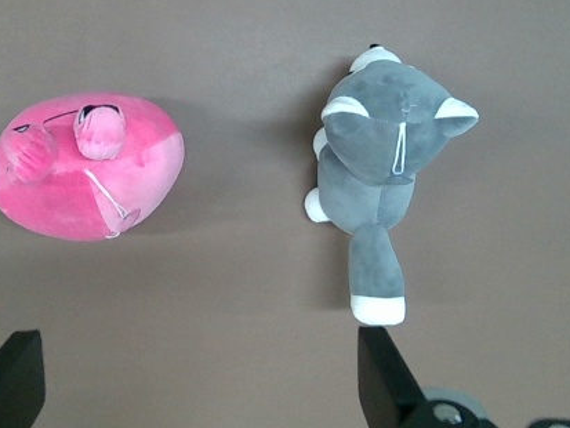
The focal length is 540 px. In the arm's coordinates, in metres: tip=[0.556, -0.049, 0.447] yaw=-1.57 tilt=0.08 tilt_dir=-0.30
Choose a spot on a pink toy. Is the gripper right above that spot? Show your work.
Pink toy: at (86, 166)
Where the gripper would land: (214, 180)
Gap right in the image ≈ -0.107 m
Gap up in the image ≈ 0.031 m
Image right, in the arm's axes = (cos(yaw), sin(yaw)) = (cos(-1.57), sin(-1.57)) = (0.001, -1.000)
Image up, in the arm's axes = (-sin(yaw), cos(yaw)) = (1.000, 0.001)
Move = gap right * image right + gap up * image up = -0.107 * (0.001, -1.000) + 0.031 * (1.000, 0.001) = (0.031, 0.107) m
Goal = tip + move = (0.556, -0.049) + (0.031, 0.107) = (0.587, 0.058) m
Distance to move = sqrt(0.031^2 + 0.107^2) = 0.111 m
Lined up (within 0.02 m)? 0.111 >= 0.02, so no
